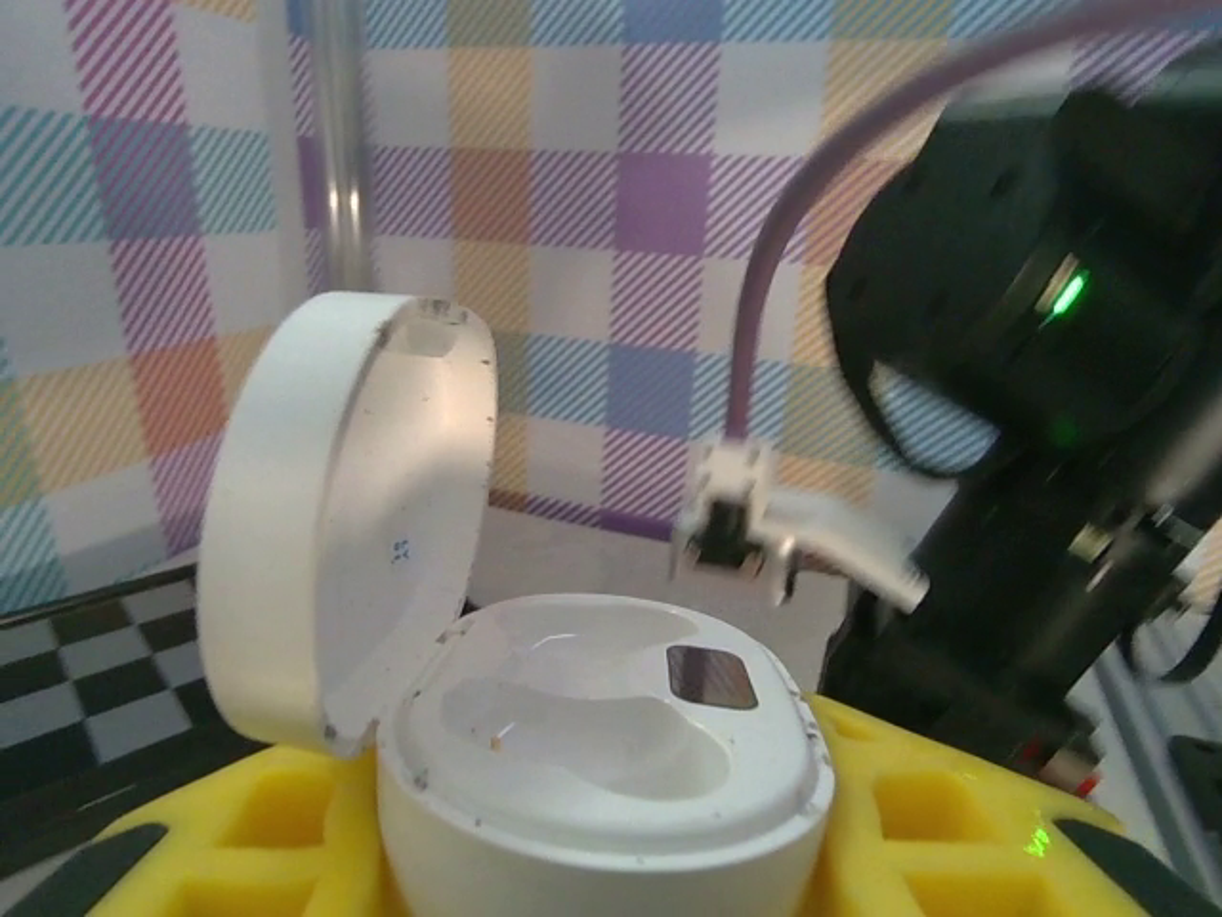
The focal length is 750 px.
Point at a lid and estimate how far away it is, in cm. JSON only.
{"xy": [392, 491], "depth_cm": 8.4}
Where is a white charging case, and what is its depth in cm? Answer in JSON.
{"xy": [592, 755], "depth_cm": 6.2}
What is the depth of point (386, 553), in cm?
8.3
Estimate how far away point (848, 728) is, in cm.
7.9
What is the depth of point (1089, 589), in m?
0.193
